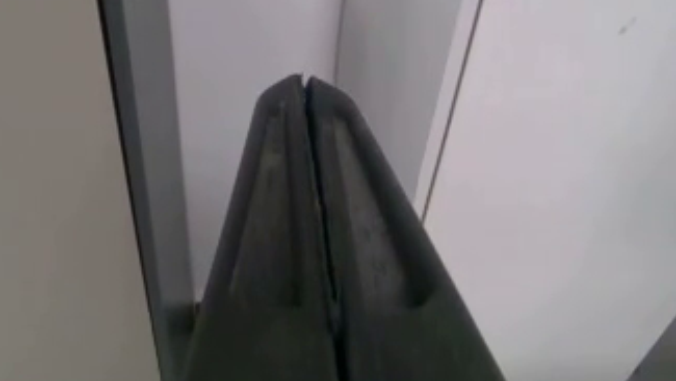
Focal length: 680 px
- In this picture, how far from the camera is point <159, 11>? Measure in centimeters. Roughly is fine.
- 52 cm
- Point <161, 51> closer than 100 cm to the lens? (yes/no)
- yes
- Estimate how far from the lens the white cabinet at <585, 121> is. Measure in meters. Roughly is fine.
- 0.44 m
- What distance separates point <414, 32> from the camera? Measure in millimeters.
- 445 mm
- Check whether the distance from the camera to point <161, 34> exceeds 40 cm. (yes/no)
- yes
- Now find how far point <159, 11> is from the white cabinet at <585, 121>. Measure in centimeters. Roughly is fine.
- 32 cm
